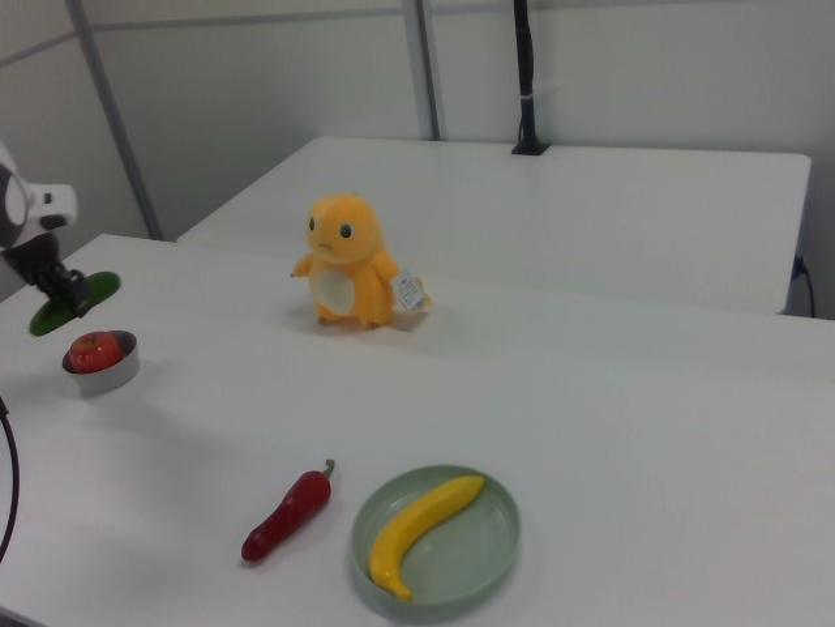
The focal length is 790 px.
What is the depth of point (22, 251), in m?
1.087
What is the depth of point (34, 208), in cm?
106.0
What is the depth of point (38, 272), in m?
1.157
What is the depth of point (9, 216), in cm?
95.4
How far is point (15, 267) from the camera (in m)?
1.111
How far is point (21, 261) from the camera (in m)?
1.100
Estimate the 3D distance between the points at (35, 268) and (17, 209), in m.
0.159
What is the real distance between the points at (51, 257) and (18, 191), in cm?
15.2
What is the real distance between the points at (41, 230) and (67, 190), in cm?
6.8
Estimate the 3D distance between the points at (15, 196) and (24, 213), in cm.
2.4
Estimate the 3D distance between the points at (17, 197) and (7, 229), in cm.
5.1
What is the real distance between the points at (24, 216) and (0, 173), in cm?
5.7
